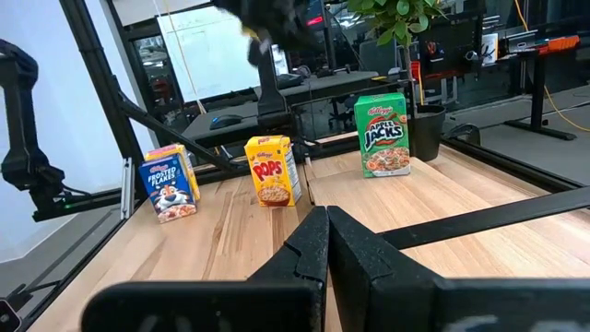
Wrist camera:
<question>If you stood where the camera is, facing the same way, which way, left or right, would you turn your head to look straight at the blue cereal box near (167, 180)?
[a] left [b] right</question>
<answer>a</answer>
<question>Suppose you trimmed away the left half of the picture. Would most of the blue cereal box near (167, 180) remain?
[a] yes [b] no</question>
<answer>b</answer>
